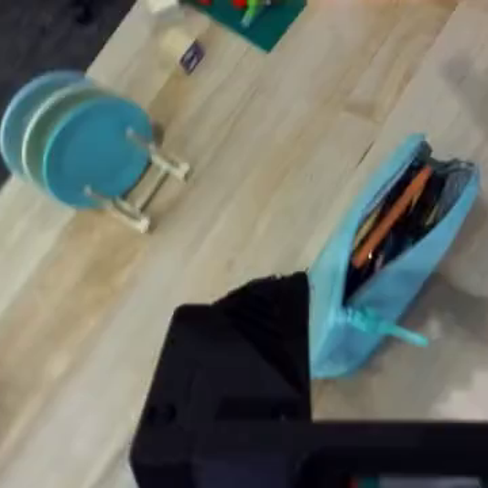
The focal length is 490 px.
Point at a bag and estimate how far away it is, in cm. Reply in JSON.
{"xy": [351, 320], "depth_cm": 37.8}
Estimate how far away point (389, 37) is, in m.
0.519
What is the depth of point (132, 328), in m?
0.491
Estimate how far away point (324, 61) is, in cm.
52.1
